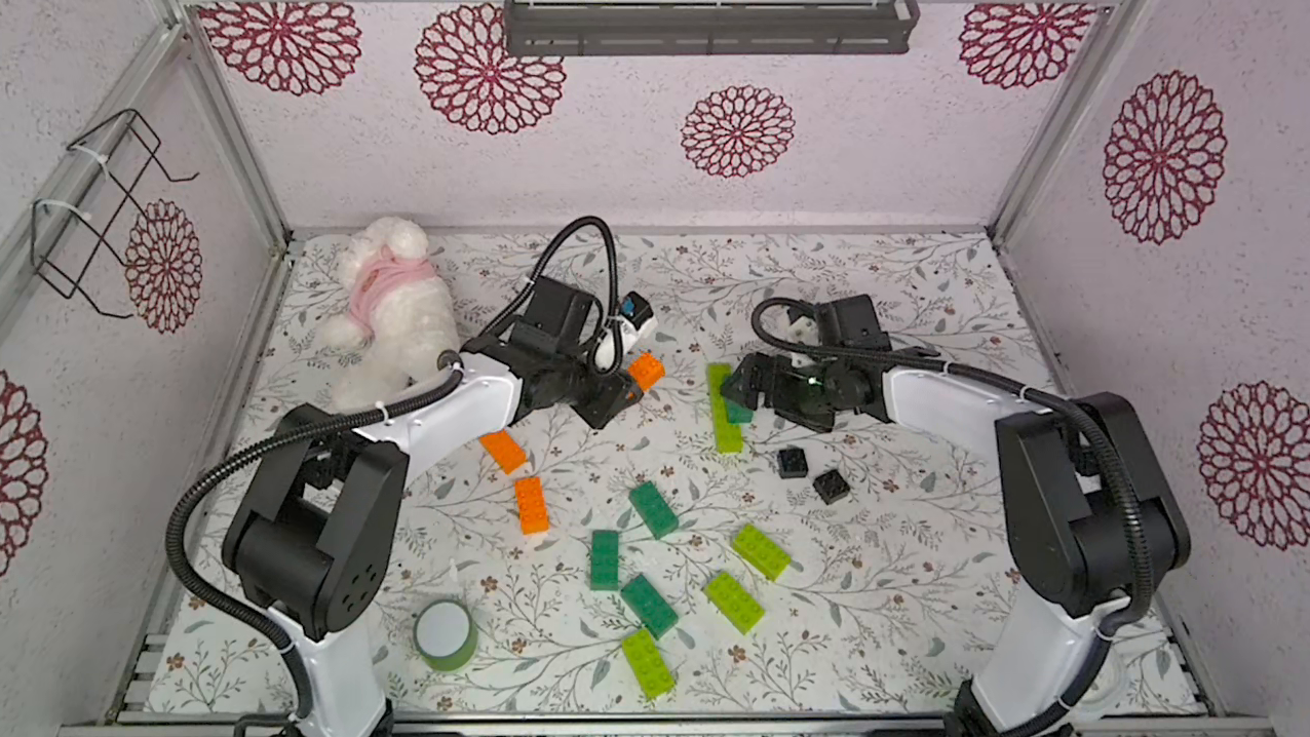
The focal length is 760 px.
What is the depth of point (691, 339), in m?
1.102
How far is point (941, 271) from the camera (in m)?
1.186
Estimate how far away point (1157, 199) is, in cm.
94.6
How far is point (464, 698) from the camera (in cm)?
80.7
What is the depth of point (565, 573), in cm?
88.6
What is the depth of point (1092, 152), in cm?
106.2
